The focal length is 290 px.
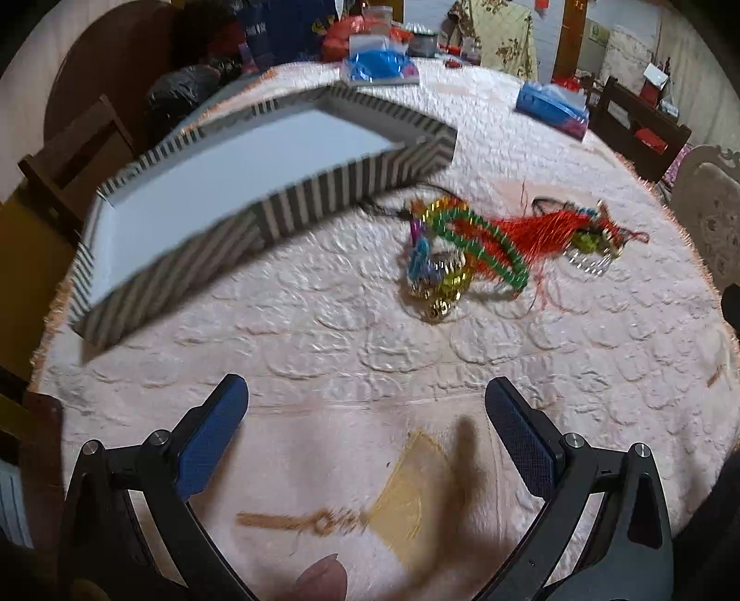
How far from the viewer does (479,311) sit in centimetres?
14.9

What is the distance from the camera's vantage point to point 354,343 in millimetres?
141

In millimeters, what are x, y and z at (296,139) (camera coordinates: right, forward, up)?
(-74, 264, 174)

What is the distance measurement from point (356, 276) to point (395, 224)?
2.00 inches

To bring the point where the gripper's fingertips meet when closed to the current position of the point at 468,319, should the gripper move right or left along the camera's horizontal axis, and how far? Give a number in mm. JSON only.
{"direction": "right", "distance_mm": 56}

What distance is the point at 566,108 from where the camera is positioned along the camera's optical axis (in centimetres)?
30.1

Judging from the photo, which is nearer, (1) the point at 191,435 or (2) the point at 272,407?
(1) the point at 191,435

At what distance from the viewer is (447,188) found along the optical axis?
8.30 inches

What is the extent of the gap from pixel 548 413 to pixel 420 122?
0.253 m

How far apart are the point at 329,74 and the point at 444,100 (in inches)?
11.26

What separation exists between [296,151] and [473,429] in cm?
27.3

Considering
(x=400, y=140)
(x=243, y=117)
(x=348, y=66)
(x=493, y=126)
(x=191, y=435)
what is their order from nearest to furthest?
(x=191, y=435) < (x=400, y=140) < (x=243, y=117) < (x=493, y=126) < (x=348, y=66)

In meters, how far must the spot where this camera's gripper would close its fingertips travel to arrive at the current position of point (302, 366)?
0.031

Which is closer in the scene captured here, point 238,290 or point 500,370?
point 500,370

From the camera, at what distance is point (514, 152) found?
25.9 cm

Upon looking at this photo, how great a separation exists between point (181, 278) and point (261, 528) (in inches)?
5.63

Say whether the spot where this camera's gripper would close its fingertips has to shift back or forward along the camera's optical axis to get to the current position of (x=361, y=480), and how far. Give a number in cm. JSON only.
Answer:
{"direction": "back", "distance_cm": 2.6}

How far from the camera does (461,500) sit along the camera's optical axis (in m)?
0.096

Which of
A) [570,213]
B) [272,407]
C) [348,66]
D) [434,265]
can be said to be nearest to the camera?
[272,407]

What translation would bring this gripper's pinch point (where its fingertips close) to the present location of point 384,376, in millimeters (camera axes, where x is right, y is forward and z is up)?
(9, 0, 0)

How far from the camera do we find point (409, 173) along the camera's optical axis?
207mm

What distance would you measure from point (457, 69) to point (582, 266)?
718mm

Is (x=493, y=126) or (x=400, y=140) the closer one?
(x=400, y=140)

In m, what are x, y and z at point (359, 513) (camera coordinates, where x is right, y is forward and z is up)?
(-0.003, 0.095, -0.089)

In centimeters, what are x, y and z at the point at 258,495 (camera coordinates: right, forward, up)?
(-4.7, 9.8, -8.5)

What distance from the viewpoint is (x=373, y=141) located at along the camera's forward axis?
0.254 m

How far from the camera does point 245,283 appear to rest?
0.533 feet
